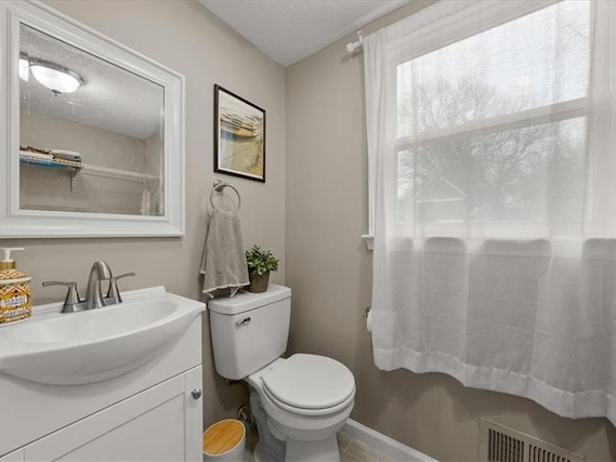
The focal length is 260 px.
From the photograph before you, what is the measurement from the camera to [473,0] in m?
1.04

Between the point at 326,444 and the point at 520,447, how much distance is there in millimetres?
777

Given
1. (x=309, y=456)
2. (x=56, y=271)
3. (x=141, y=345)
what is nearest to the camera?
(x=141, y=345)

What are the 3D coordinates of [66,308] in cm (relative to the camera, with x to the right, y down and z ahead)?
(-79, 26, 90)

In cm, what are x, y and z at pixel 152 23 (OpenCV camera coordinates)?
(-67, -90, 117)

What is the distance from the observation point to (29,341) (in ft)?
2.51

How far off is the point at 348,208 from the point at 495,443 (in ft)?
4.00

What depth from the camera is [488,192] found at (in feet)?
3.29

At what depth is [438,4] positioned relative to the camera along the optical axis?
1109 mm

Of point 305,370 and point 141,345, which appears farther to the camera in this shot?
point 305,370

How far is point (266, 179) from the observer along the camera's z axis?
1.69m

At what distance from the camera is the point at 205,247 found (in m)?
1.32

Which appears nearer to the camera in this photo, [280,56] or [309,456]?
[309,456]

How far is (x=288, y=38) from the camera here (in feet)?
5.05

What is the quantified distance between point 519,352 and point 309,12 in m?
1.80

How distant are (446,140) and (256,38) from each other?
1240 mm

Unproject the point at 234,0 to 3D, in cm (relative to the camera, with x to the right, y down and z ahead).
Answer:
(-36, -113, 131)

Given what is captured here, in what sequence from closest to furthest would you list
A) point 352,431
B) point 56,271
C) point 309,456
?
point 56,271 < point 309,456 < point 352,431

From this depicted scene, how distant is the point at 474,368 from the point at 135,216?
1499 mm

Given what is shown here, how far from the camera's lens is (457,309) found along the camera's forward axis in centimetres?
108

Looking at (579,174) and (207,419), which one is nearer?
(579,174)

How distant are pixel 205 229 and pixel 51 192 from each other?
1.88ft

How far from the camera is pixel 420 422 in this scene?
4.13ft
